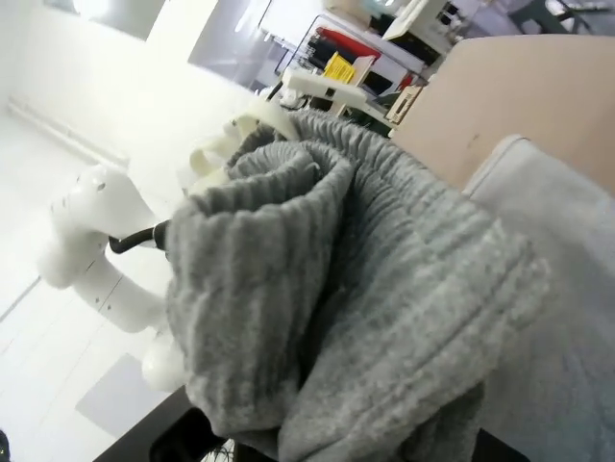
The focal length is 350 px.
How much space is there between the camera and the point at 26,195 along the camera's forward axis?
296.0cm

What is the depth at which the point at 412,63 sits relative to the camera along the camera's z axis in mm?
3733

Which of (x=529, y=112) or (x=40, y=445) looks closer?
(x=529, y=112)

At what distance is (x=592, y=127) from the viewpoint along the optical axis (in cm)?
18.8

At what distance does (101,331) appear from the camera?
8.858 ft

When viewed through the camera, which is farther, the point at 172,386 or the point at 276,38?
the point at 276,38

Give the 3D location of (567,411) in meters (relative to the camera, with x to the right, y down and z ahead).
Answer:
(0.134, 0.088, 0.127)

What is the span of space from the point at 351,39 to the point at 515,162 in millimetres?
3632

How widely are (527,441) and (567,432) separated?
1.03 inches

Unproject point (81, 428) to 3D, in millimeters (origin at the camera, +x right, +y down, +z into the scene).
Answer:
(-1775, 1474, 2029)

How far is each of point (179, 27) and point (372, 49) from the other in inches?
85.69

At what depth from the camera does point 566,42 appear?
0.24 metres

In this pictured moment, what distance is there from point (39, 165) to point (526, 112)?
15.386ft

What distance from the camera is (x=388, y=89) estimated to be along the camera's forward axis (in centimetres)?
375.7

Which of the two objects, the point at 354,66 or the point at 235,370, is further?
the point at 354,66

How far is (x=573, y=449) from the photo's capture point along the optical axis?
0.11 metres

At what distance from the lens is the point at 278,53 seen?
18.236 ft

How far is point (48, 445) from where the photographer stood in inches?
69.80

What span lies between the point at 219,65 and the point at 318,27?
1873 mm

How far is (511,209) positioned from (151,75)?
13.869ft

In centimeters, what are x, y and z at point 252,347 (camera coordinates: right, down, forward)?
(-1.2, 2.3, 7.1)

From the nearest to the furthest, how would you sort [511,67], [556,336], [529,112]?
[556,336] < [529,112] < [511,67]

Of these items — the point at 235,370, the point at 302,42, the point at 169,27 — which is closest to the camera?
the point at 235,370
